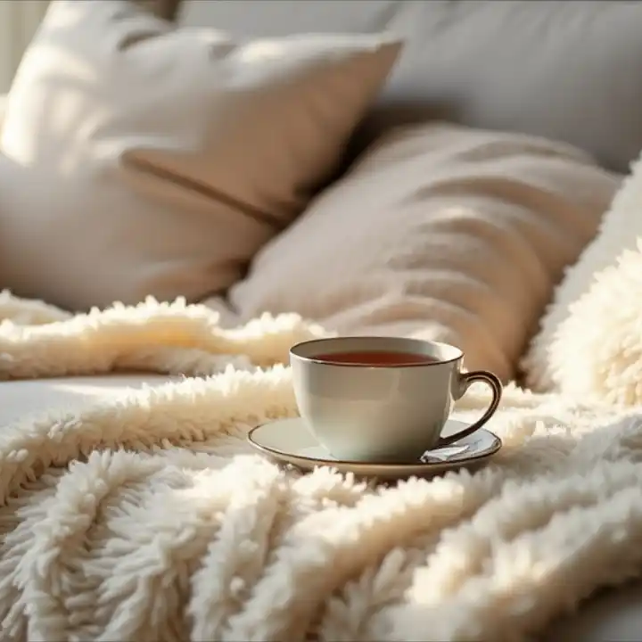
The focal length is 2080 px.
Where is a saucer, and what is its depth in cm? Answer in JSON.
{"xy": [314, 456], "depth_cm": 130.9}
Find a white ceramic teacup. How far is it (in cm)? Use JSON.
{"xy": [382, 394], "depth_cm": 128.0}
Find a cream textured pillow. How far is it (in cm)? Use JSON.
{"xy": [435, 240], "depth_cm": 167.8}
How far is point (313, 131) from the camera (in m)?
1.953
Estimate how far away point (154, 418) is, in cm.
139.3
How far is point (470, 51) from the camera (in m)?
1.935
